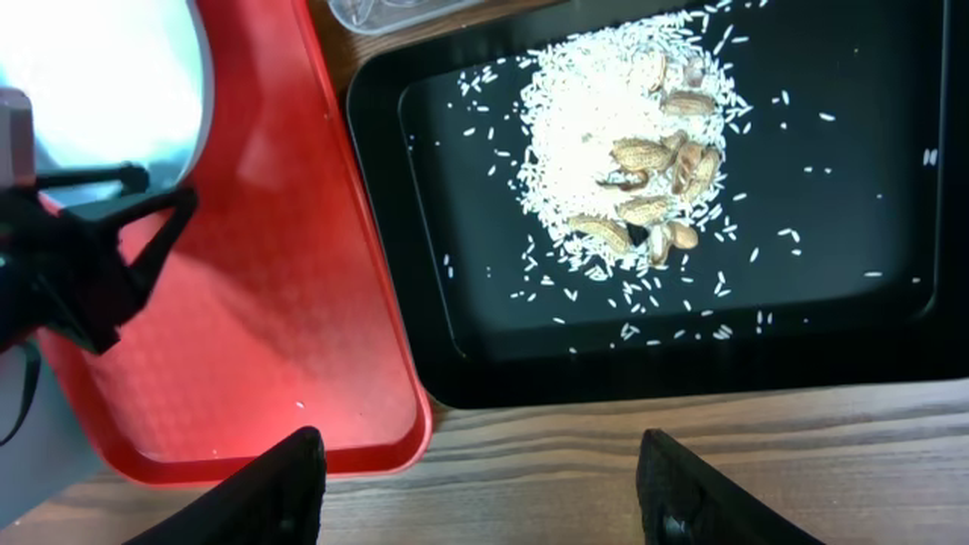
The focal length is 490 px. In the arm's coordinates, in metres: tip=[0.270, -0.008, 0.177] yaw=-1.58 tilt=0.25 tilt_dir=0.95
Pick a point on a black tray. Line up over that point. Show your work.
Black tray: at (863, 330)
Spot straight below the gripper: (549, 241)
Gap right in the image ≈ 0.159 m
Gap up in the image ≈ -0.037 m
Image right, in the arm's axes = (cos(yaw), sin(yaw)) = (cos(-1.58), sin(-1.58)) = (-0.009, -1.000)
Image up, in the arm's axes = (-sin(yaw), cos(yaw)) = (1.000, -0.009)
Move = gap right × image right + gap up × image up = 0.159 × (-0.009, -1.000) + (-0.037) × (1.000, -0.009) = (-0.038, -0.159) m
Goal = tip + move = (0.270, -0.008) + (-0.038, -0.159) = (0.232, -0.167) m
Length of the move = √((-0.038)² + (-0.159)²) = 0.163 m
Already lined up (within 0.02 m)? 0.163 ≥ 0.02, so no
